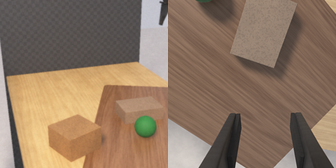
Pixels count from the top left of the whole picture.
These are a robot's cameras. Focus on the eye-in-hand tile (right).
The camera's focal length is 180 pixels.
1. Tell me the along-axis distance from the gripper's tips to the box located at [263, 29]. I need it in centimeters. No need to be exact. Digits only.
27
